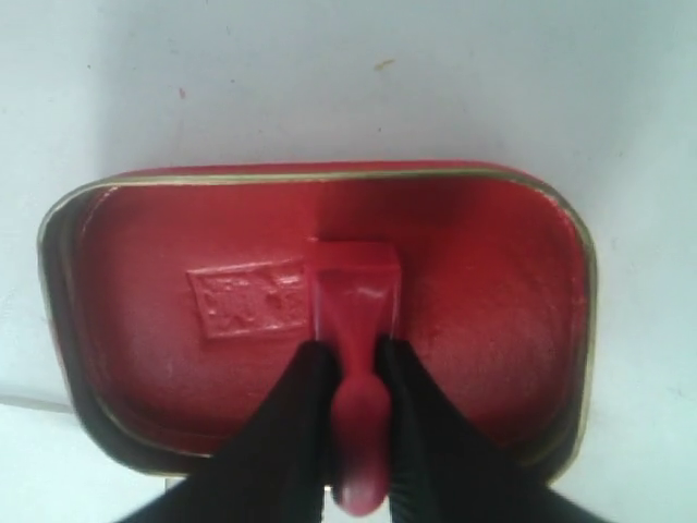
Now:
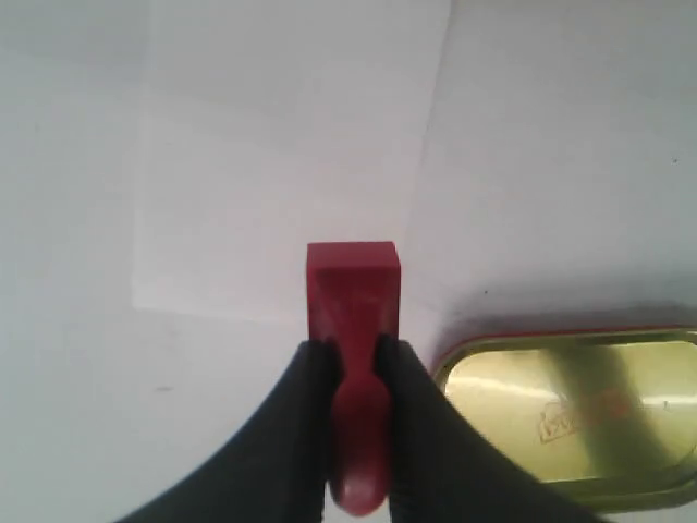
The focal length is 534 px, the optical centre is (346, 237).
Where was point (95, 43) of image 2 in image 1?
out of view
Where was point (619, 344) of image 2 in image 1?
out of view
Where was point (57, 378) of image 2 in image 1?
out of view
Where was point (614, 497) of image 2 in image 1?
out of view
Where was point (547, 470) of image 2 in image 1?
out of view
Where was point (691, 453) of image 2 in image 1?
out of view
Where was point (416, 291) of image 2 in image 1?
out of view
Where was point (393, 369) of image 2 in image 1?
on the gripper
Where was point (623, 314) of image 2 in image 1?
out of view
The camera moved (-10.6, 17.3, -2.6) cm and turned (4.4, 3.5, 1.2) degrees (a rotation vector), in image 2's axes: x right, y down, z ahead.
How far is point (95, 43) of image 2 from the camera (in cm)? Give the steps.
In image 1: out of view, so can't triangulate
Depth ≈ 20.2 cm
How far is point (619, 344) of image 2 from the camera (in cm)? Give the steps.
In image 1: out of view, so can't triangulate
Depth ≈ 23.0 cm
